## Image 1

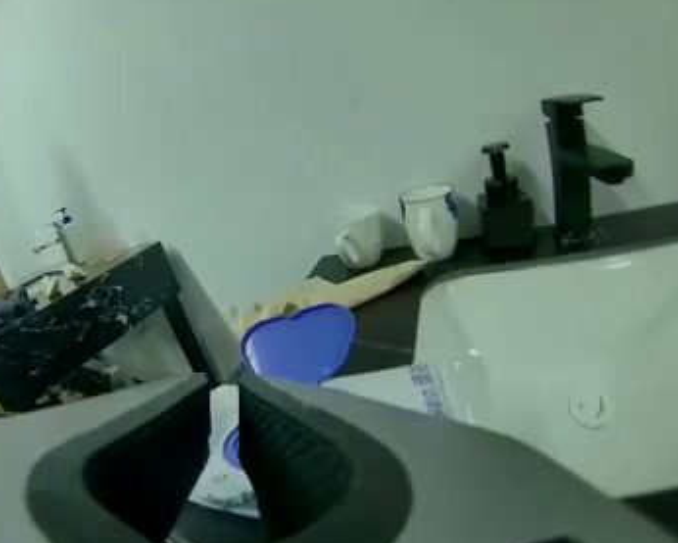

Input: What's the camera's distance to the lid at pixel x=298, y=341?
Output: 28.0 centimetres from the camera.
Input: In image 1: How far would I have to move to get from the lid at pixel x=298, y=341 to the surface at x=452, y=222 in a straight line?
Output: I'd say 27.3 centimetres.
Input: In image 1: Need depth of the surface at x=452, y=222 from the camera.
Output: I'd estimate 42.4 centimetres.
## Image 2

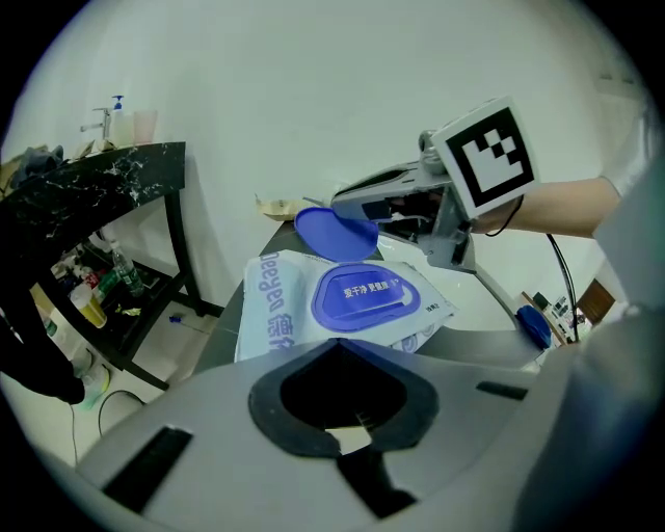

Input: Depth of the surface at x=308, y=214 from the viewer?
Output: 18.2 centimetres from the camera.
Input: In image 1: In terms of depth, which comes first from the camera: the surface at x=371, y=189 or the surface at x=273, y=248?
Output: The surface at x=371, y=189, it seems.
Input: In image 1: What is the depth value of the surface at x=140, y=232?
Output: Looks like 65.5 centimetres.
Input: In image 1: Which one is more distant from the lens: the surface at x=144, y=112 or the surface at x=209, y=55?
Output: The surface at x=144, y=112 is the more distant one.
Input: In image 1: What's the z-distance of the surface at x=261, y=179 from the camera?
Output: Roughly 51.5 centimetres.
